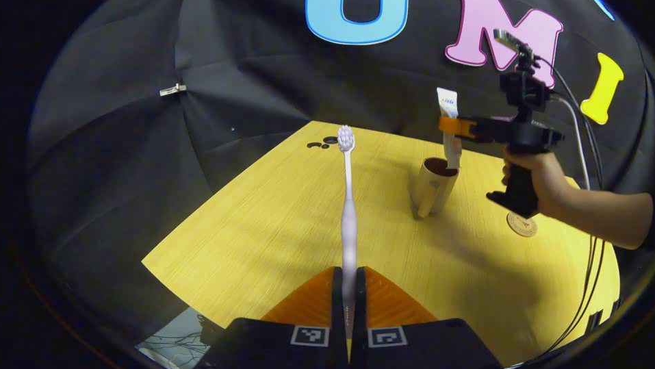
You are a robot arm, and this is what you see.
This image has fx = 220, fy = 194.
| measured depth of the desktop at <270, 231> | 15 in |
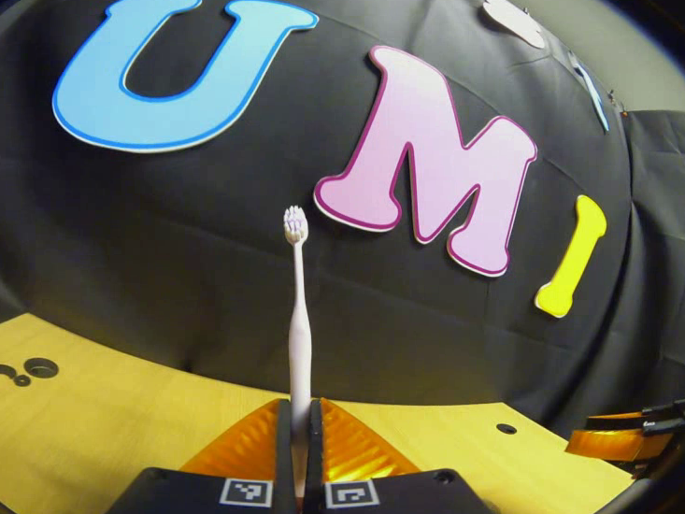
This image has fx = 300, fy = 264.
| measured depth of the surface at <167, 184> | 12 in |
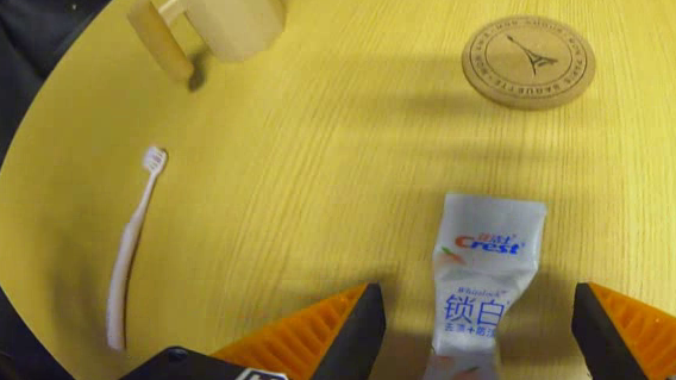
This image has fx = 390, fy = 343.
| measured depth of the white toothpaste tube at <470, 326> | 5 in |
